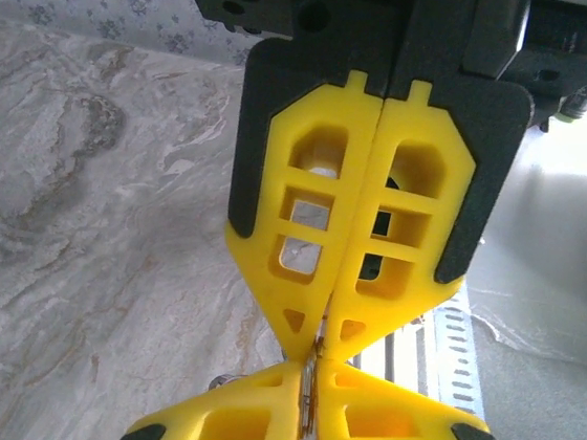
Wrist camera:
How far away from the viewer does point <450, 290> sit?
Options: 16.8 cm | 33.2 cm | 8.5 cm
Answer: 8.5 cm
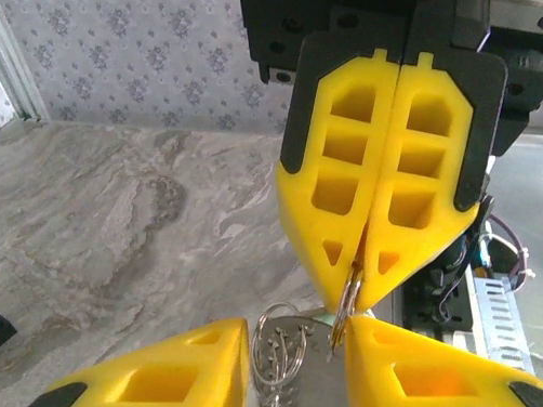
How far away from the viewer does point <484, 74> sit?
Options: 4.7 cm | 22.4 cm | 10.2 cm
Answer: 10.2 cm
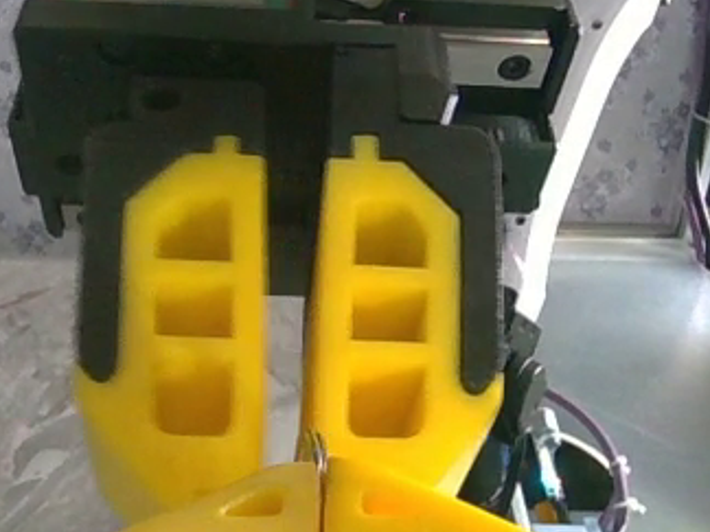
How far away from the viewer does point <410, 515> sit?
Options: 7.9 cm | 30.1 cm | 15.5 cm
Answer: 7.9 cm
